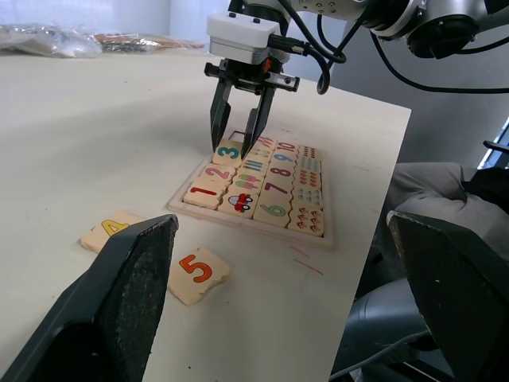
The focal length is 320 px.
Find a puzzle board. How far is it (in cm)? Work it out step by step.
Location: (273, 192)
Edges: (196, 168), (330, 200)
Size in pixels = √((330 - 196)² + (200 - 168)²) = 138 px
True size ≈ 12.6 cm
Distance = focal length × true size / size in pixels = 320 × 12.6 / 138 = 29.2 cm
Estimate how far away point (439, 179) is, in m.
1.052
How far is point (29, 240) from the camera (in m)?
0.179
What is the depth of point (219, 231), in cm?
22.2
